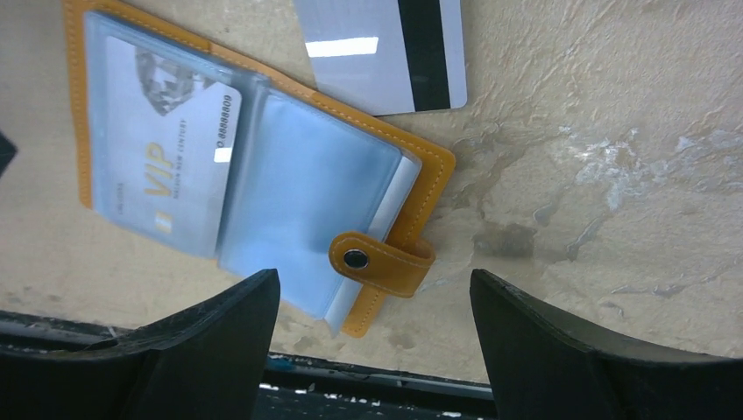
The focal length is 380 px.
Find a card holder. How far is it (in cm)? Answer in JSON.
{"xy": [342, 152], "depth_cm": 14.2}
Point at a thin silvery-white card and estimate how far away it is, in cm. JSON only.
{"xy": [171, 108], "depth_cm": 14.5}
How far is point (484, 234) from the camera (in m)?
0.16
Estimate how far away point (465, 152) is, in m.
0.14
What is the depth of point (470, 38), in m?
0.13
